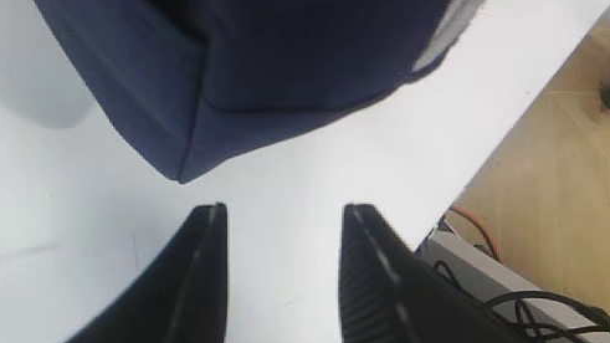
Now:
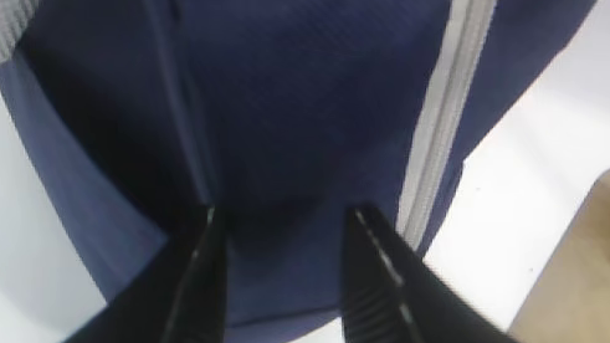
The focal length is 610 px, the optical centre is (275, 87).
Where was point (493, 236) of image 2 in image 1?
[490, 65]
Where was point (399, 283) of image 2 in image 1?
on the gripper
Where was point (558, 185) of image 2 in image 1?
[563, 18]
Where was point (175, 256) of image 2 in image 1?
on the gripper
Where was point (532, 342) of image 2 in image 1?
[499, 181]
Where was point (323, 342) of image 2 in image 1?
[308, 156]
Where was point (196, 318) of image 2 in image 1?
on the gripper
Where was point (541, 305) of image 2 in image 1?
[512, 149]
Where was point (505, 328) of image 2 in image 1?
[489, 154]
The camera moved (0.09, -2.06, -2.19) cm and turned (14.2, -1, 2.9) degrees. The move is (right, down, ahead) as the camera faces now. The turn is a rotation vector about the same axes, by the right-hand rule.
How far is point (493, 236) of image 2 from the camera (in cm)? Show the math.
Match in image 1: (490, 65)
Lens distortion: small
Corrected for the turn = (490, 65) rotated by (-14.2, 1, -2.9) degrees = (509, 207)
Shift in y = 207 - 236 = -29 px
Pixels from centre = 207 - 87 = 120 px
Depth = (focal length × move down - pixels from centre × move ahead) / shift = (610 × (-2.06) - 120 × (-2.19)) / (-29) = (-1256.6 - (-262.8)) / (-29) = -993.8 / (-29) = 34.3 cm
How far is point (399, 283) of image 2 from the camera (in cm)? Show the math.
Match in image 1: it moves with the camera, so can't triangulate
Depth by eye ≈ 8.7 cm
